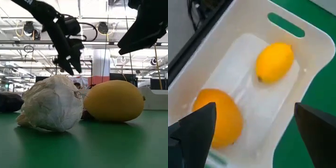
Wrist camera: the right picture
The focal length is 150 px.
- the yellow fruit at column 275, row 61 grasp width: 6 cm
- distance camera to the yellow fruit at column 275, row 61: 21 cm
